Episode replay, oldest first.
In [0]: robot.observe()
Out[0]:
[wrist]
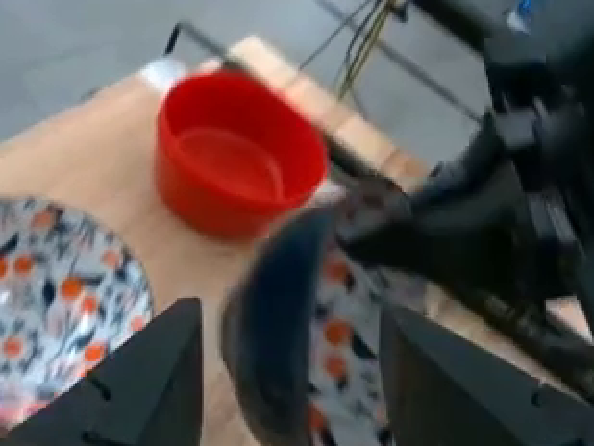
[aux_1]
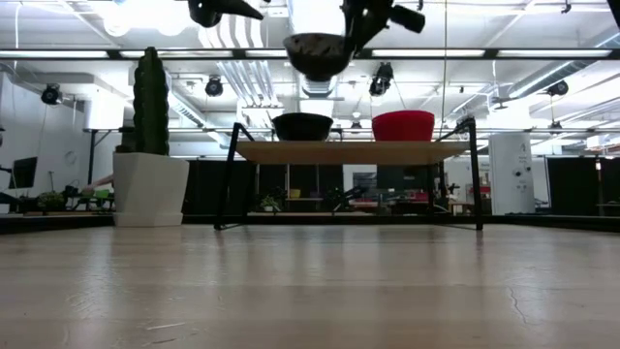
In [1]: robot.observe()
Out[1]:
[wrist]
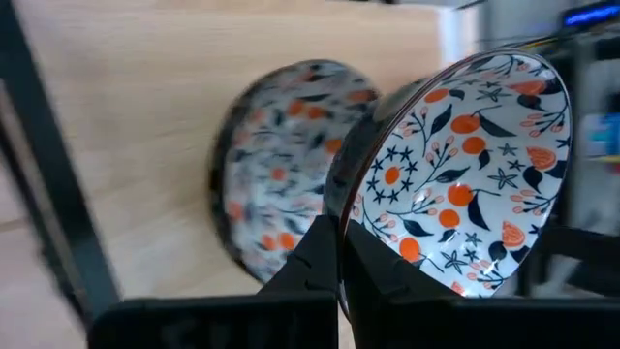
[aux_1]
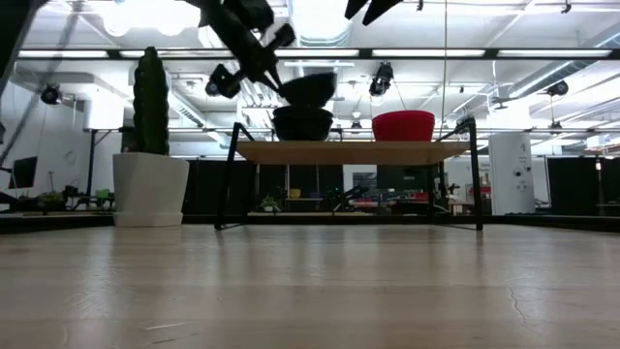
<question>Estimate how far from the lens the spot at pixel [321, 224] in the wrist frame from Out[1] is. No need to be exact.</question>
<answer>10 cm</answer>
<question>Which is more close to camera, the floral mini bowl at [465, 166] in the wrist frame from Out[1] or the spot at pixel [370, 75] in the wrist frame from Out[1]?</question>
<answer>The floral mini bowl at [465, 166] in the wrist frame from Out[1]</answer>
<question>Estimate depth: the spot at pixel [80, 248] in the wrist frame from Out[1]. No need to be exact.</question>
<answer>14 cm</answer>
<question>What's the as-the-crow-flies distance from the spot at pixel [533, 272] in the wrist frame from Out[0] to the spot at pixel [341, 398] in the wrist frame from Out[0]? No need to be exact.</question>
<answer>10 cm</answer>
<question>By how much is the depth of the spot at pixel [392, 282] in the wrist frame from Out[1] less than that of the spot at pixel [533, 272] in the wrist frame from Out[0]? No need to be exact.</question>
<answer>17 cm</answer>
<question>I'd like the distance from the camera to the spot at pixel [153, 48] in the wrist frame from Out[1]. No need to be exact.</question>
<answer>17 cm</answer>
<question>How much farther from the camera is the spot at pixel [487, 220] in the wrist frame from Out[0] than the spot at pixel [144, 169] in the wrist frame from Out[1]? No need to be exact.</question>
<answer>6 cm</answer>
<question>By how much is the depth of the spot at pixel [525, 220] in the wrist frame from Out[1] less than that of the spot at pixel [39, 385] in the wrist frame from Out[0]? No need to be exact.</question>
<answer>14 cm</answer>
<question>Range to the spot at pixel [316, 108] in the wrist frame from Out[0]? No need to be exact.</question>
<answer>83 cm</answer>
